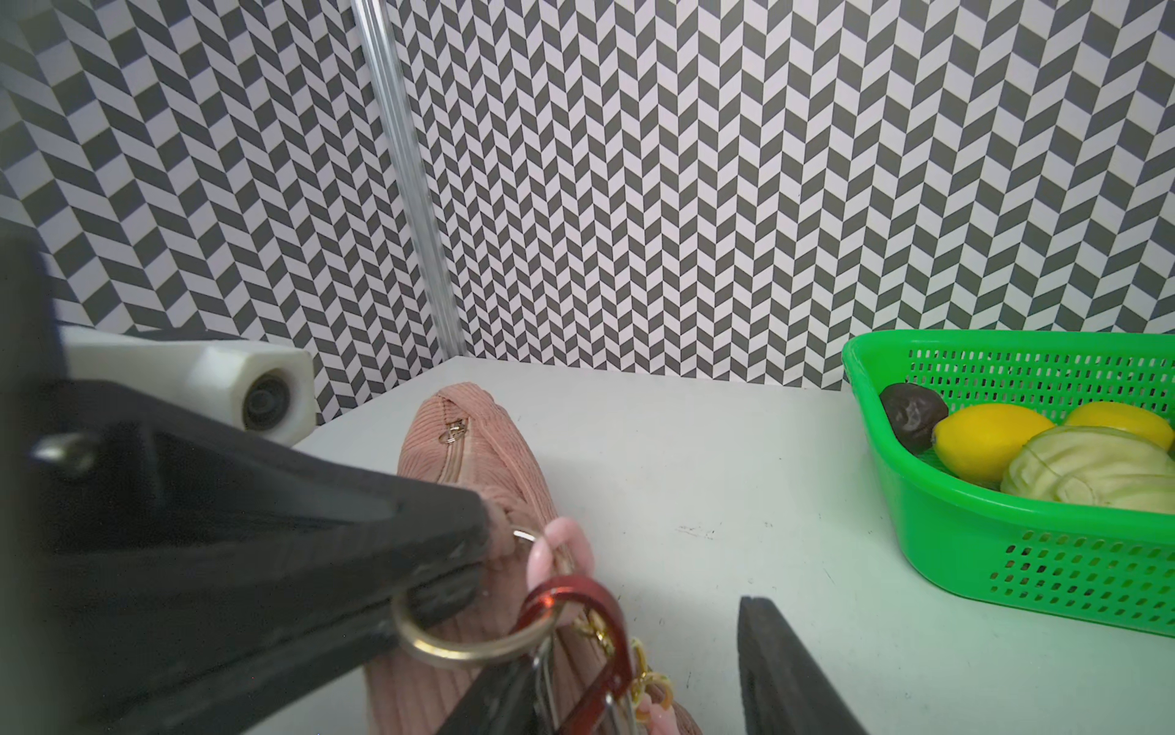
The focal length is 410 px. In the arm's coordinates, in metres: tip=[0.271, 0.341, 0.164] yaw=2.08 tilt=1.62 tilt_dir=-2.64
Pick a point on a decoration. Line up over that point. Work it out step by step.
Decoration: at (598, 610)
Going straight down, the gripper lands at: (615, 616)
Error right in the image: about -0.003 m
Error up in the image: about -0.003 m
Image right, in the arm's axes = (cos(yaw), sin(yaw)) = (cos(2.08), sin(2.08)) = (-0.487, 0.873)
Image up, in the arm's axes = (-sin(yaw), cos(yaw)) = (-0.873, -0.487)
Move = error right * image right + error up * image up = -0.003 * (-0.487, 0.873) + (-0.003) * (-0.873, -0.487) = (0.004, -0.001) m
Goal = tip + move = (0.271, 0.341) + (0.004, -0.001) = (0.275, 0.340) m
Distance to move = sqrt(0.004^2 + (-0.001)^2) = 0.004 m
Lined up to begin with (within 0.02 m)? 0.004 < 0.02, so yes
